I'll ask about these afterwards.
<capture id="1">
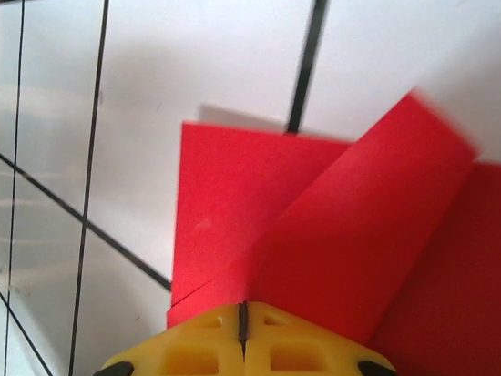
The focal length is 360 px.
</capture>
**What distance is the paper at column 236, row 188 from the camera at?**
Roughly 9.3 cm.

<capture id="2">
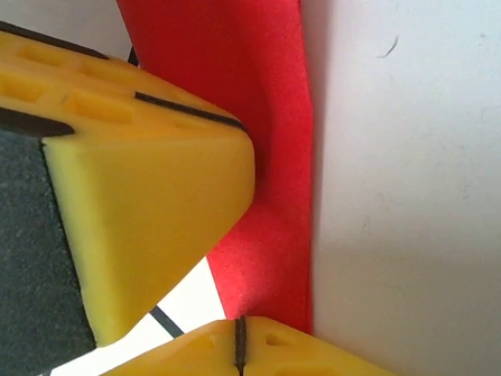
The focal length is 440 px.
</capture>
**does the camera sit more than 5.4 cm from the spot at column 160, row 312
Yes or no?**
Yes.

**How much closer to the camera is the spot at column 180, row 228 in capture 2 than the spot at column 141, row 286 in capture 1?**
6.2 cm.

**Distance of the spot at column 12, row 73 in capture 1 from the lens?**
Roughly 21.8 cm.

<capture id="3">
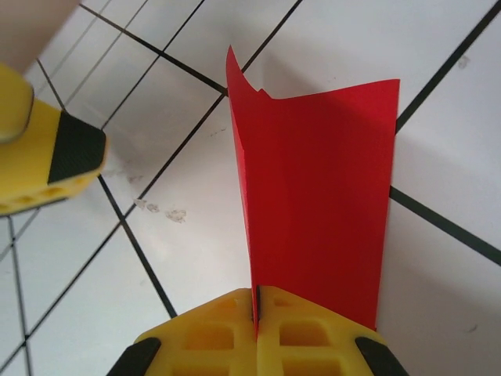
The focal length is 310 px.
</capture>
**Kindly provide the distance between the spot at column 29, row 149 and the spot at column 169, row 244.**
Roughly 7.5 cm.

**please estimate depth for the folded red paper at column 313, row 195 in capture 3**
Roughly 12.4 cm.

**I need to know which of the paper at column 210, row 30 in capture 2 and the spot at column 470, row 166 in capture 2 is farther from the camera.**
The paper at column 210, row 30 in capture 2.

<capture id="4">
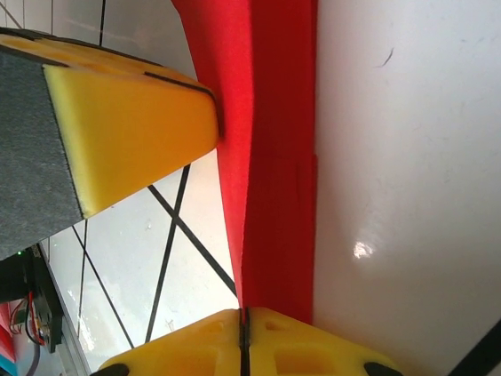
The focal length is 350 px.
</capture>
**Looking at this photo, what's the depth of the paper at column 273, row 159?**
Roughly 8.7 cm.

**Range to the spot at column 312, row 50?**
Roughly 8.1 cm.

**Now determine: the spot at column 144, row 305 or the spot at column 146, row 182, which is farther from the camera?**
The spot at column 144, row 305.

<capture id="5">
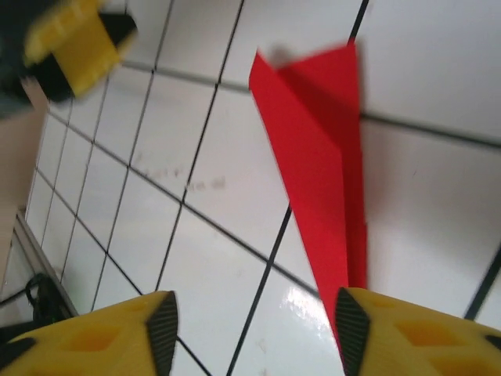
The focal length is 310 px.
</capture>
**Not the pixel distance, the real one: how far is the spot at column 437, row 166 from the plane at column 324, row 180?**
Roughly 5.3 cm.

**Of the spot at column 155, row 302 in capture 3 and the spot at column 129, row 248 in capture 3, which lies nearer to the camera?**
The spot at column 155, row 302 in capture 3.

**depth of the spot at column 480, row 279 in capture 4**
Roughly 6.2 cm.

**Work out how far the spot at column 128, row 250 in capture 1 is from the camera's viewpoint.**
Roughly 13.6 cm.

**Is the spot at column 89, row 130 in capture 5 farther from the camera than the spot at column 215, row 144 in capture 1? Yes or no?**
Yes.

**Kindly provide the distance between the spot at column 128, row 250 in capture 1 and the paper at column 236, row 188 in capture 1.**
Roughly 6.6 cm.

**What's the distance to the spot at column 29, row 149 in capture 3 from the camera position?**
Roughly 11.5 cm.

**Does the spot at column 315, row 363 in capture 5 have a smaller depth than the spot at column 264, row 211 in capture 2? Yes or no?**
No.

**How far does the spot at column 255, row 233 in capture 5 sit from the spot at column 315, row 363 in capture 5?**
Roughly 8.3 cm.

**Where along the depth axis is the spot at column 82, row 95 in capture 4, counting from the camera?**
Roughly 7.4 cm.

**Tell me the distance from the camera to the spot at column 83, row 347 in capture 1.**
Roughly 16.6 cm.

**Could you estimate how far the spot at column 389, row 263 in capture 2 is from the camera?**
Roughly 7.7 cm.

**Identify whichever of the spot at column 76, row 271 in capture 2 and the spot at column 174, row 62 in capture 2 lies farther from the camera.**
The spot at column 174, row 62 in capture 2.

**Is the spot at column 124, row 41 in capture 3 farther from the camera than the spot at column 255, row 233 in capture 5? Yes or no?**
Yes.

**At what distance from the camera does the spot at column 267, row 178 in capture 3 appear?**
Roughly 13.6 cm.

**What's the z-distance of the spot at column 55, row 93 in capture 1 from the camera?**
Roughly 17.6 cm.

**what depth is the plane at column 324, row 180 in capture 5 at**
Roughly 16.8 cm.

